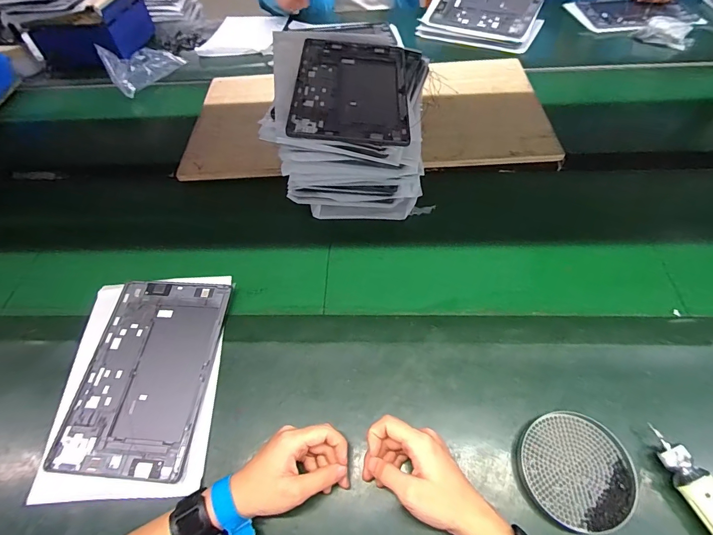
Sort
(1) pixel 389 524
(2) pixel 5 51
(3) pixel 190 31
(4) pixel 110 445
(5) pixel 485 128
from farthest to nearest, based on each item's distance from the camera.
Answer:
(3) pixel 190 31 → (2) pixel 5 51 → (5) pixel 485 128 → (4) pixel 110 445 → (1) pixel 389 524

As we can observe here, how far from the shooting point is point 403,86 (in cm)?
57.6

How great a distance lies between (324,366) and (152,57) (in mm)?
960

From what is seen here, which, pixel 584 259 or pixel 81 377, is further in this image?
pixel 584 259

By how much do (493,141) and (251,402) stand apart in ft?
1.99

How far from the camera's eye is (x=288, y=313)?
539mm

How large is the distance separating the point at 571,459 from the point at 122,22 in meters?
1.33

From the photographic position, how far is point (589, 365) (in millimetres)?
474

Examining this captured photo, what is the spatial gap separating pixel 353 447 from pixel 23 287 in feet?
1.86

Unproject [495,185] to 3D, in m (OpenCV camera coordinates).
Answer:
(0.256, -0.150, 0.685)

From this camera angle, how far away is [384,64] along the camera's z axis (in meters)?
0.61

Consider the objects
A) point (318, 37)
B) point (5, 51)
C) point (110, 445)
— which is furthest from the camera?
point (5, 51)

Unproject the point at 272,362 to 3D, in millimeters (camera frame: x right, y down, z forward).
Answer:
(-112, 127, 498)

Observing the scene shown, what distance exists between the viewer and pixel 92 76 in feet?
3.66

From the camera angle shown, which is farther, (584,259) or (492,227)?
(492,227)

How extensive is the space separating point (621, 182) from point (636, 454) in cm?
50.3

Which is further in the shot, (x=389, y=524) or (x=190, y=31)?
(x=190, y=31)

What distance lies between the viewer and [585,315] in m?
0.51

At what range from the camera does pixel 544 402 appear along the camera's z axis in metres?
0.45

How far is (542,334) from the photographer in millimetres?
498

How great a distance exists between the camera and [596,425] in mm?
421

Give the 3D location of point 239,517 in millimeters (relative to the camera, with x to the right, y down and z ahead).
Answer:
(-115, 245, 364)

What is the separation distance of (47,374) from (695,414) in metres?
0.82
